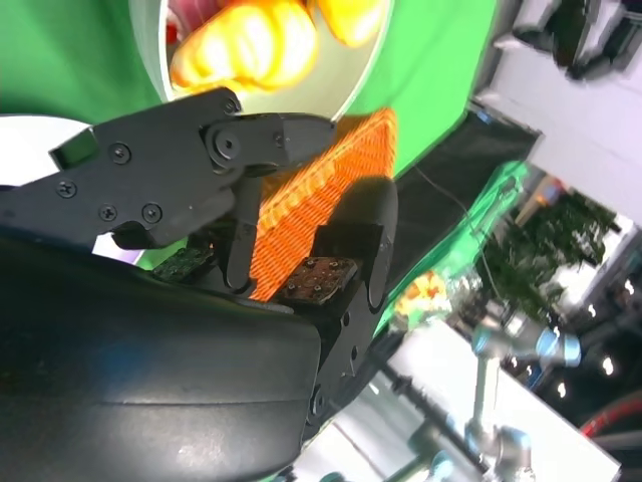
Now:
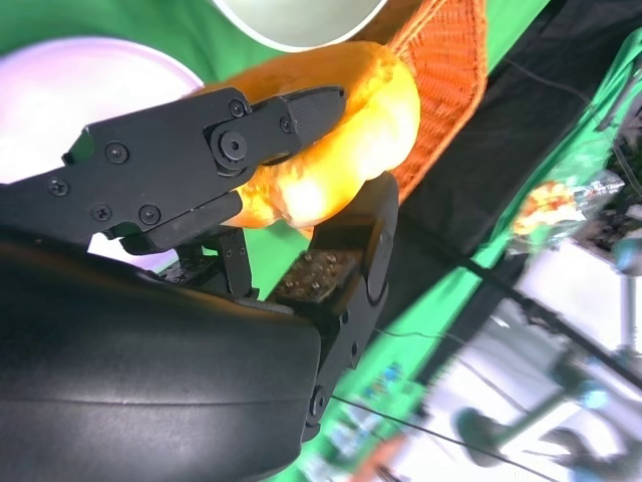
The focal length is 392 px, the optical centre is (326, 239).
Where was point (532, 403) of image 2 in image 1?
[392, 471]
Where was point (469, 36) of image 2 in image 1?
[381, 157]
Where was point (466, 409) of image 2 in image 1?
[335, 475]
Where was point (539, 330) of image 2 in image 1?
[406, 401]
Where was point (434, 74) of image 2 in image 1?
[349, 176]
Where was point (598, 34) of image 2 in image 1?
[478, 160]
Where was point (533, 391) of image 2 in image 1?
[394, 459]
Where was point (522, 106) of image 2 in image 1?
[416, 204]
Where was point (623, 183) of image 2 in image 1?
[485, 281]
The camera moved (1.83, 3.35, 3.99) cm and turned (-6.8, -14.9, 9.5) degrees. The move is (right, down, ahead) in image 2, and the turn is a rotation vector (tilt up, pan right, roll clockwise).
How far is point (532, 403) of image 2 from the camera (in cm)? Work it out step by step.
Same point in image 1: (392, 471)
Lens distortion: small
Corrected for the turn = (392, 471) rotated by (6.8, 14.9, -9.5) degrees = (532, 407)
Parallax in y = 407 − 403 = 4 px, too small to triangulate
Estimated depth ≈ 167.0 cm
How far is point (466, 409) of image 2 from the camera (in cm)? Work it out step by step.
Same point in image 1: (335, 475)
Lens distortion: small
Corrected for the turn = (335, 475) rotated by (6.8, 14.9, -9.5) degrees = (471, 413)
Parallax in x = 471 − 466 = 5 px, too small to triangulate
Estimated depth ≈ 142.8 cm
